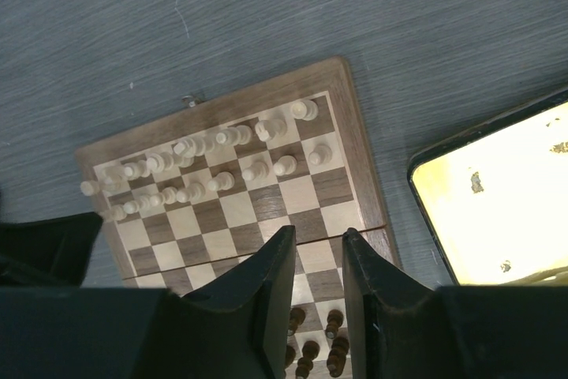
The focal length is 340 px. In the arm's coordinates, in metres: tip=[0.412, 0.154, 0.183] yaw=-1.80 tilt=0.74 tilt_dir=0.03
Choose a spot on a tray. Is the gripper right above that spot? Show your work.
Tray: at (545, 189)
Where the gripper would land: (358, 187)
Error right in the picture ≈ 0.150 m
Error up in the picture ≈ -0.001 m
Picture right, in the arm's axes = (cos(yaw), sin(yaw)) = (cos(-1.80), sin(-1.80)) = (-0.227, -0.974)
Picture up, in the arm's axes = (-sin(yaw), cos(yaw)) = (0.974, -0.227)
Move = error right * picture right + error up * picture up = 0.150 * (-0.227, -0.974) + (-0.001) * (0.974, -0.227) = (-0.035, -0.146) m
Target = tip + move = (0.412, 0.154) + (-0.035, -0.146) = (0.377, 0.008) m
Distance to move = sqrt((-0.035)^2 + (-0.146)^2) = 0.150 m
Lined up (within 0.02 m)? 0.150 >= 0.02, so no
